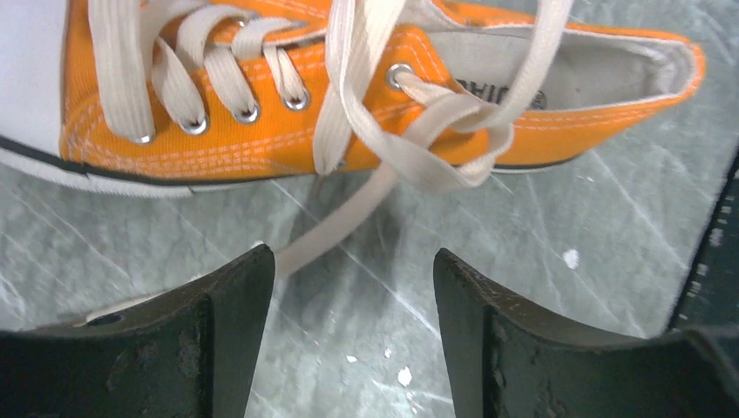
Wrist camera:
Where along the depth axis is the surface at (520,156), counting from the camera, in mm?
About 141 mm from the camera.
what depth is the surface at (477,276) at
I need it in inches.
Maybe 4.5 in.
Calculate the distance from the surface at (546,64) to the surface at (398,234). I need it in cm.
Estimated: 10.3 cm.
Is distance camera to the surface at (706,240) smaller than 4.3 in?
no
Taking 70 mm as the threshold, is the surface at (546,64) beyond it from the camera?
yes
